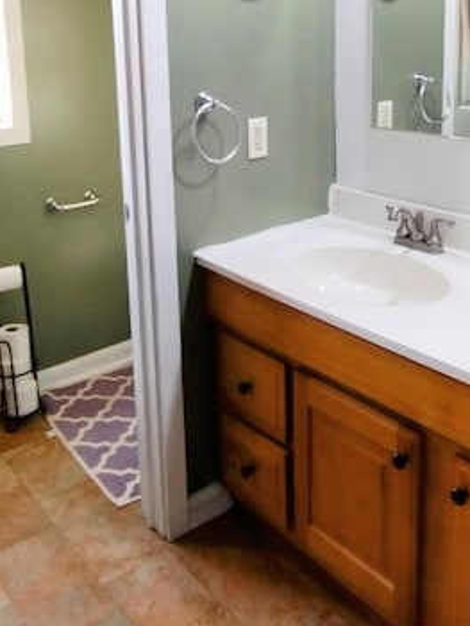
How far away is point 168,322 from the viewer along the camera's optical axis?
1.93m

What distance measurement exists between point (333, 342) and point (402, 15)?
0.95 m

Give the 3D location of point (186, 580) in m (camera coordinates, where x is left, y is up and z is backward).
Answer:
(0.12, -0.67, -2.05)

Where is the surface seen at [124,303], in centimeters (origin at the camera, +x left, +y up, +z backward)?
(48, 7, -303)

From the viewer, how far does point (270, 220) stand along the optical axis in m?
2.06

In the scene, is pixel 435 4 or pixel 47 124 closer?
pixel 435 4

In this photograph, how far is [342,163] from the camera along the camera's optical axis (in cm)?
213

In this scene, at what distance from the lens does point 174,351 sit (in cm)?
197

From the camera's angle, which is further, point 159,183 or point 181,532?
point 181,532

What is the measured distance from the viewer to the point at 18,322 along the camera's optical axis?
2.74m

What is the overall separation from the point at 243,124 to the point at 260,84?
13 cm

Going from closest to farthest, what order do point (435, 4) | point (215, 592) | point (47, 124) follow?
point (435, 4) → point (215, 592) → point (47, 124)

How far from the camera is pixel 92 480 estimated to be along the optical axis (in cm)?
245

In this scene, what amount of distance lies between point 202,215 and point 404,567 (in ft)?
3.16

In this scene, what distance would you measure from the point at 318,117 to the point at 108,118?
1.02 m

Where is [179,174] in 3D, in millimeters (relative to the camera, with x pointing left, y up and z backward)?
(151, 384, -1798)

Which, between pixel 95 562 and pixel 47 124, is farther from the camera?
pixel 47 124

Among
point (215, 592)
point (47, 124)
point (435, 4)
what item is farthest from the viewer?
point (47, 124)

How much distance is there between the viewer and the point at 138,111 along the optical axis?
5.48ft

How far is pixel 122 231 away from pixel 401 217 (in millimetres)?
1383

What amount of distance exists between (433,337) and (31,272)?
1.78 meters

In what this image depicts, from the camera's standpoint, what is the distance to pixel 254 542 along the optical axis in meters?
2.16

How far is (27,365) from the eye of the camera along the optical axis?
8.84 ft
